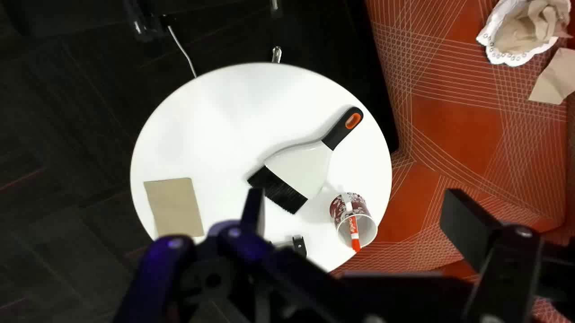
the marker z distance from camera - 27.0 inches.
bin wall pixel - Not found.
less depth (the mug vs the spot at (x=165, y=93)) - The mug.
